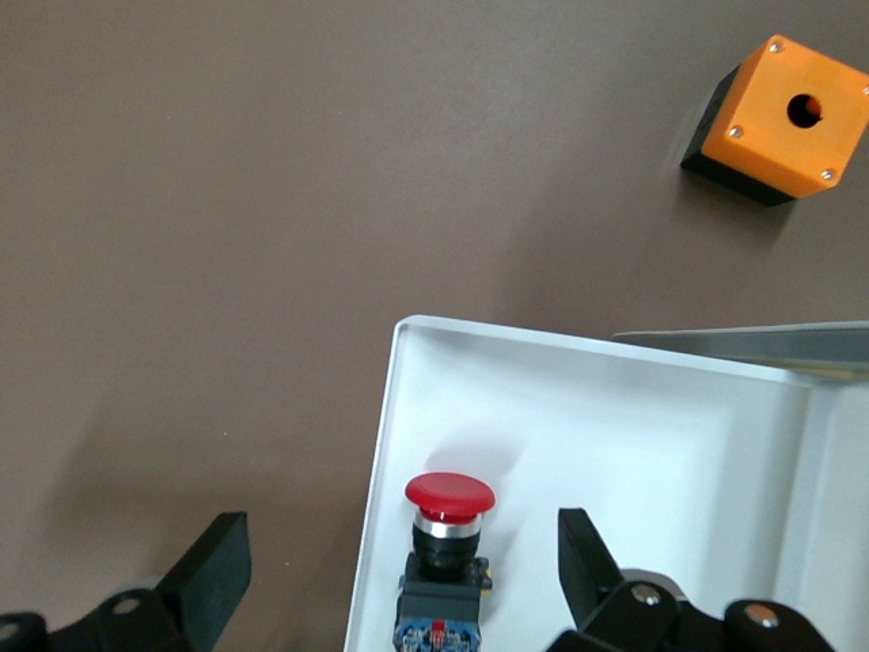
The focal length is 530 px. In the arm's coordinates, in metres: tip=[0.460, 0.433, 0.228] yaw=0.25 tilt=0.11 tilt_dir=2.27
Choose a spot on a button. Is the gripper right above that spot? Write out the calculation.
Button: at (447, 546)
Spot straight below the gripper: (420, 458)
Error right in the image ≈ 0.013 m
Error up in the image ≈ -0.031 m
Image right, in the arm's axes = (cos(yaw), sin(yaw)) = (cos(0.25), sin(0.25)) = (0.969, 0.247)
Image up, in the arm's axes = (-sin(yaw), cos(yaw)) = (-0.247, 0.969)
Move = error right × image right + error up × image up = 0.013 × (0.969, 0.247) + (-0.031) × (-0.247, 0.969) = (0.020, -0.027) m
Goal = tip + move = (0.460, 0.433) + (0.020, -0.027) = (0.480, 0.406) m
Distance to move = √(0.020² + (-0.027)²) = 0.034 m
Lined up (within 0.02 m)? 0.034 ≥ 0.02, so no
